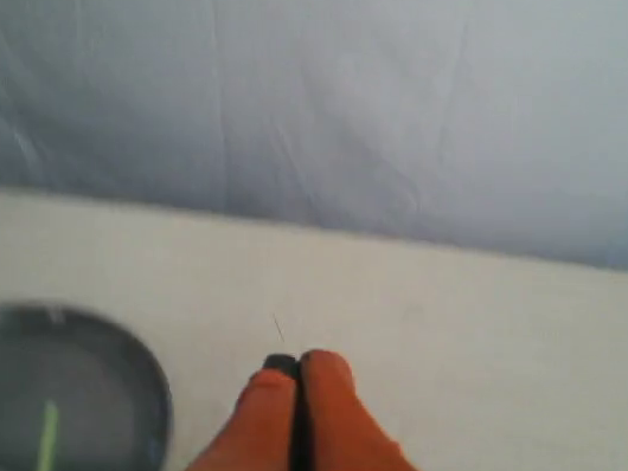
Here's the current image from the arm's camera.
hand lateral shift for the plate at pixel (103, 384): left: 14.7 centimetres
the plate at pixel (103, 384) distance along gripper axis: 27.8 centimetres
